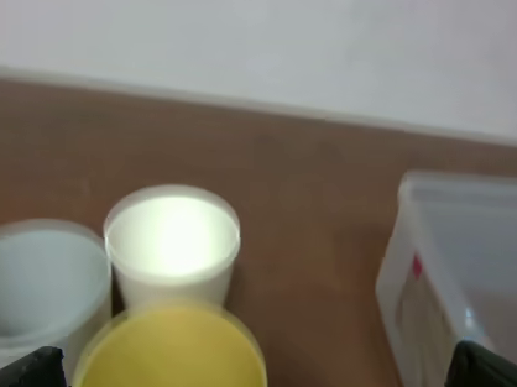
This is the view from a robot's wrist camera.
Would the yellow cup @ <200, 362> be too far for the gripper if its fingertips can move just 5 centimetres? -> Yes.
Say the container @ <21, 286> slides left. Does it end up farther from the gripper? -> Yes.
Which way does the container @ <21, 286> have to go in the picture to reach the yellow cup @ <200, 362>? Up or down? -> Down.
